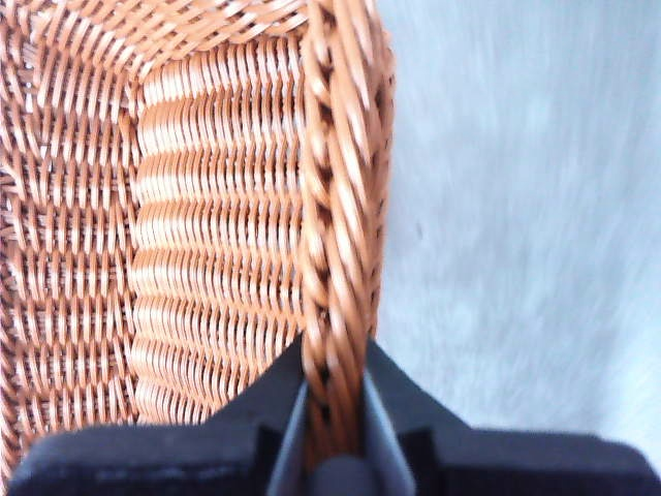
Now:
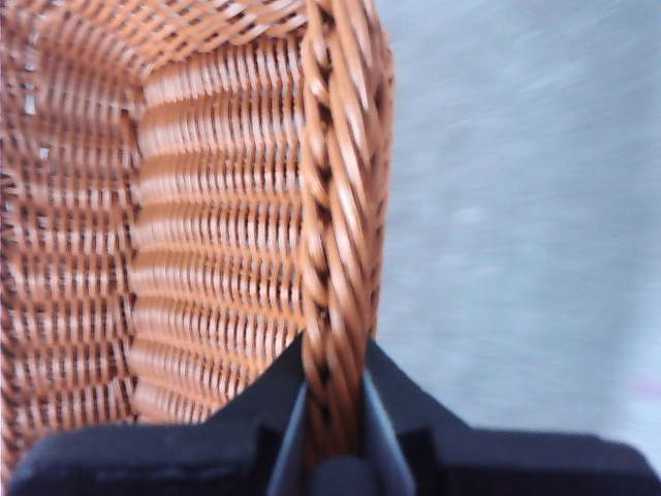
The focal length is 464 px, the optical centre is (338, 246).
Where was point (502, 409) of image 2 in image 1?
[614, 330]
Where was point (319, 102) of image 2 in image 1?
moved
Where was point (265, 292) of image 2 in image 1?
moved
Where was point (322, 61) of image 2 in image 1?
moved
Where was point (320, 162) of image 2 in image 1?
moved
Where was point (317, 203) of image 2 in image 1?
moved
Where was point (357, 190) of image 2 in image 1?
moved
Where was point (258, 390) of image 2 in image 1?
on the gripper
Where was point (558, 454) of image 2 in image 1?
on the gripper
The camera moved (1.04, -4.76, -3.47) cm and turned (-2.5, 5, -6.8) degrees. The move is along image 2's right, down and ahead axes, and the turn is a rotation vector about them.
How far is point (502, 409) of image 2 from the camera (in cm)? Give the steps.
In image 1: (614, 330)
Lens distortion: small
Without the rotation = (614, 330) rotated by (2.5, -5, 6.8) degrees = (550, 334)
Shift in y = 334 − 409 = -75 px
Pixels from centre = 334 − 246 = 88 px
Depth = (focal length × move down − pixels from centre × move ahead) / shift = (464 × (-4.76) − 88 × (-3.47)) / (-75) = (-2208.64 − (-305.36)) / (-75) = -1903.28 / (-75) = 25.4 cm
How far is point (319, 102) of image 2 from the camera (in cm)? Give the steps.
In image 1: it moved, so can't triangulate
Depth by eye ≈ 9.7 cm
